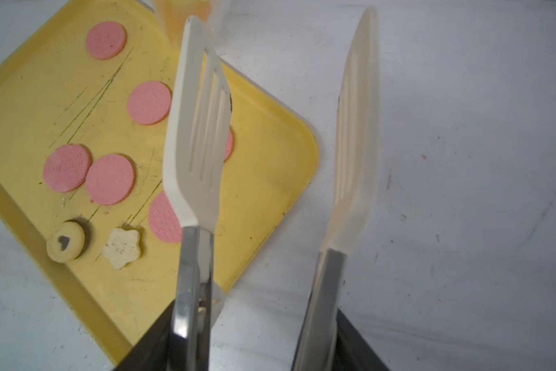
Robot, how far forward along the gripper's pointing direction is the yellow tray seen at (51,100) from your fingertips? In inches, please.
6.5 inches
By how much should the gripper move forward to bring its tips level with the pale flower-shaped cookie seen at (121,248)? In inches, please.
2.8 inches
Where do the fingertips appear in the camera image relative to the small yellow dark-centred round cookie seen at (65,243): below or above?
Below
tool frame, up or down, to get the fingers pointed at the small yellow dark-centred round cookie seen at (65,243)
Down
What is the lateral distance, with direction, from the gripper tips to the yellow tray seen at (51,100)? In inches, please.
Left 8.0 inches
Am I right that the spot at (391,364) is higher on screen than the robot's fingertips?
No
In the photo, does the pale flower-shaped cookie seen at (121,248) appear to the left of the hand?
Yes
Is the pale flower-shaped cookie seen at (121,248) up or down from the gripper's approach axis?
Down
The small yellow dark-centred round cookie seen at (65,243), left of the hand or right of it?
Left
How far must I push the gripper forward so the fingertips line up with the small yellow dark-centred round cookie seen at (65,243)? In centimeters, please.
7.3 centimeters
